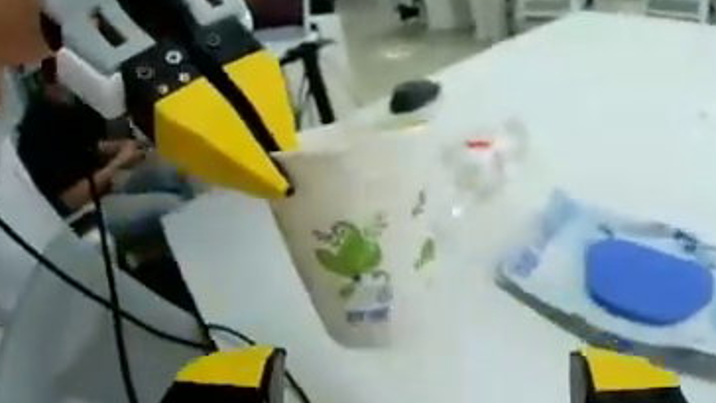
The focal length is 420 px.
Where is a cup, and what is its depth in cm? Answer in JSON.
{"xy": [351, 223], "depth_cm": 12.7}
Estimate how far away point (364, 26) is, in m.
4.736
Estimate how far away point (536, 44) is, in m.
0.889
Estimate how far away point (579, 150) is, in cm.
47.0
